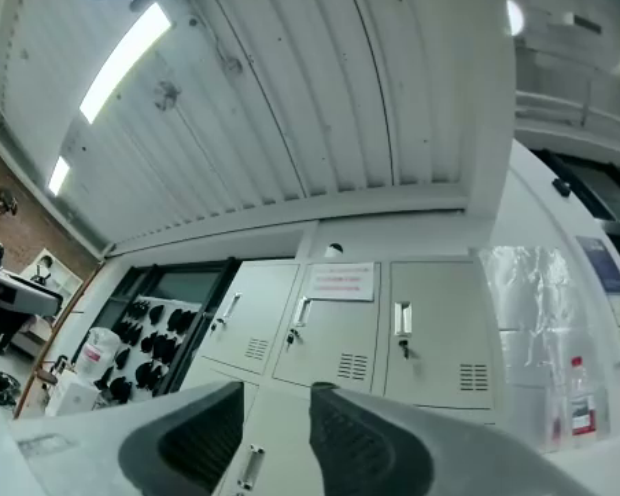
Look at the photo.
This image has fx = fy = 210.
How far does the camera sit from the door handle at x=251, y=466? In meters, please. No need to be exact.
0.3m

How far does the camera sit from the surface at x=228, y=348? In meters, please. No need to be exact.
0.6m

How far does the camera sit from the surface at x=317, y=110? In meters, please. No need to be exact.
1.3m

